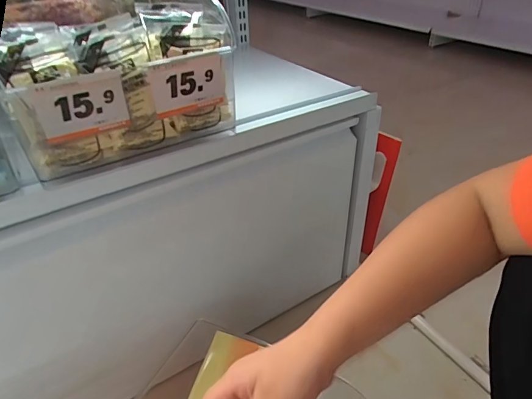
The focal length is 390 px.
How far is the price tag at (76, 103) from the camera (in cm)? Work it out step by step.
Endpoints: (23, 97), (120, 75)
Actual span ~ 9.8 cm
Apparent span = sqrt((120 - 23)**2 + (97 - 75)**2) = 99 px
Distance from the camera = focal length * actual span / apparent span = 390 * 9.8 / 99 = 38.6 cm
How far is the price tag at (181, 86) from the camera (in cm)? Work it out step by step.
Endpoints: (151, 94), (224, 76)
Actual span ~ 8.2 cm
Apparent span = sqrt((224 - 151)**2 + (94 - 76)**2) = 75 px
Distance from the camera = focal length * actual span / apparent span = 390 * 8.2 / 75 = 42.6 cm
